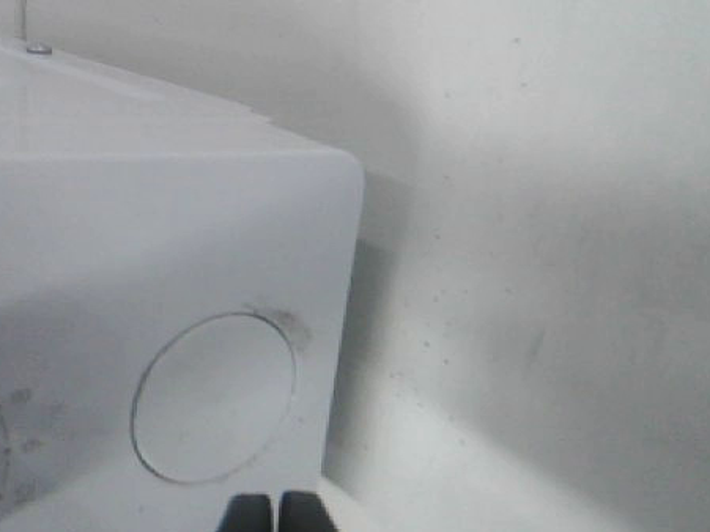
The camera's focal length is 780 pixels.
- Say someone nudges the flat round button at <216, 397> straight away from the middle of the picture. Would it slide left or right?
- Left
- Within the frame, could more equal-width items be lined up side by side to the left of the flat round button at <216, 397> than to its right?
- No
